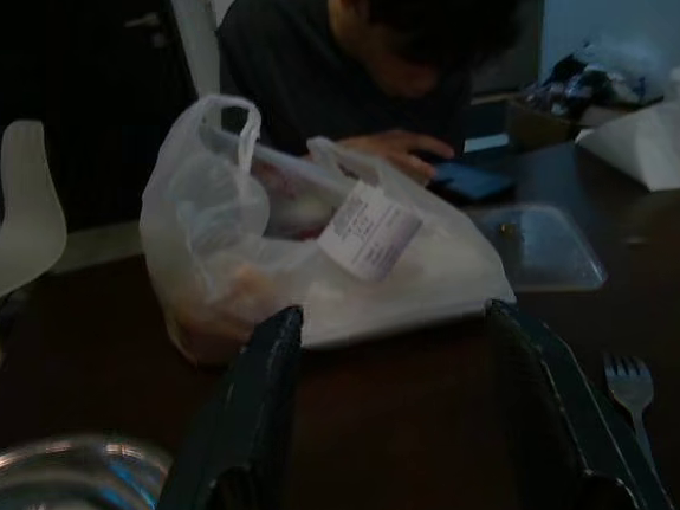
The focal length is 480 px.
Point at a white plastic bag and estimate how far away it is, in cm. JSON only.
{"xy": [221, 275], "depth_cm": 32.3}
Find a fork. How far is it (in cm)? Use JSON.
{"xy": [628, 375], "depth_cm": 29.8}
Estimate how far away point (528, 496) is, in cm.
8.2
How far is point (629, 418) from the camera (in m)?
0.271
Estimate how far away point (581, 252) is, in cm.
44.1
